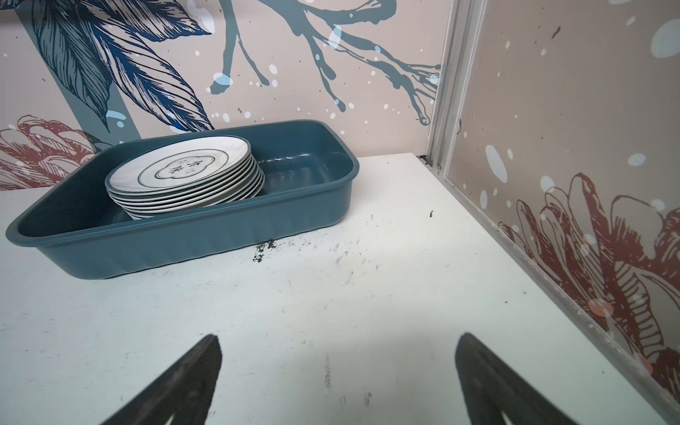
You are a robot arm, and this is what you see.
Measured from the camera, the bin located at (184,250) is ten inches away.
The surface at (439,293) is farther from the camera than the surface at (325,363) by two inches.
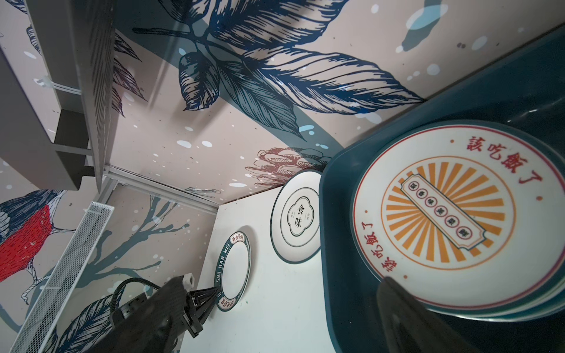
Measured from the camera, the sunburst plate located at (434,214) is eight inches away.
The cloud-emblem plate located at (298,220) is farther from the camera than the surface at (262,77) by six inches.
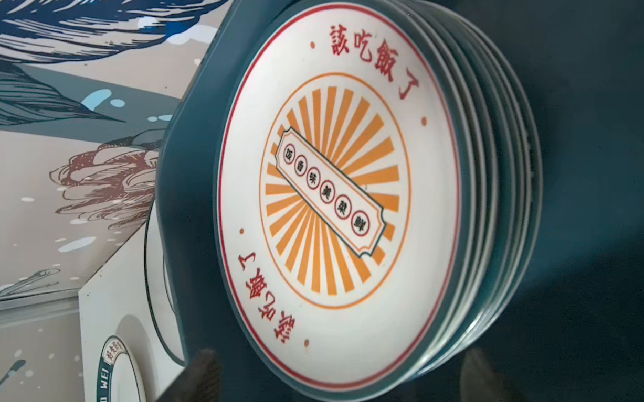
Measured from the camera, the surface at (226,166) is nine inches away.
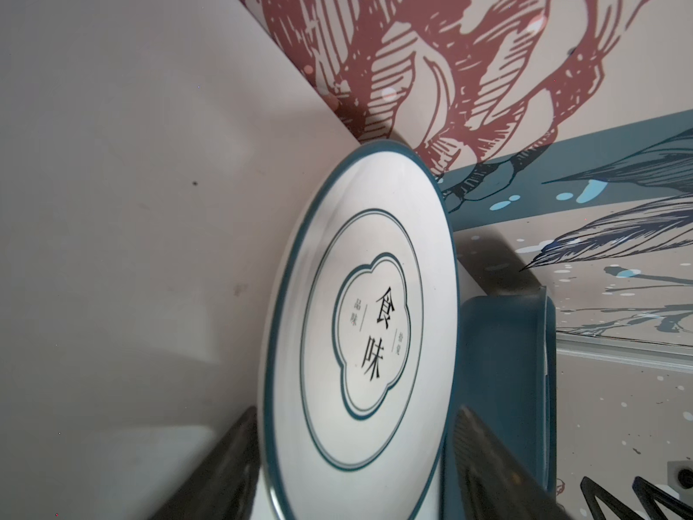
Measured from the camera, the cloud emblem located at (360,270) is five inches away.
